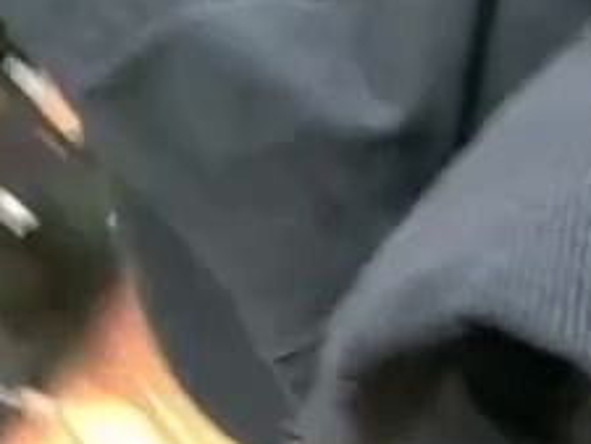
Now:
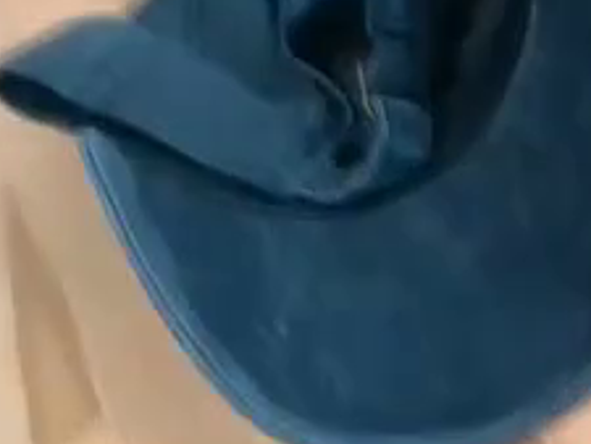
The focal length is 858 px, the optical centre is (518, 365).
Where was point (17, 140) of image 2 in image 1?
out of view
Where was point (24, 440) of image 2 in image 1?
out of view
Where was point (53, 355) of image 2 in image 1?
out of view
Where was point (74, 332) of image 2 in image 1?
out of view
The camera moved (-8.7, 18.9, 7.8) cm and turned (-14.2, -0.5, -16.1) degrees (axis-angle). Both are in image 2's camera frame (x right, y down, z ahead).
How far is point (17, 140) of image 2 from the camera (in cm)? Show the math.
Same point in image 1: out of view, so can't triangulate
Estimated depth ~ 33.5 cm
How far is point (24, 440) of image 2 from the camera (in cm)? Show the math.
Same point in image 1: out of view, so can't triangulate
Estimated depth ~ 29.5 cm
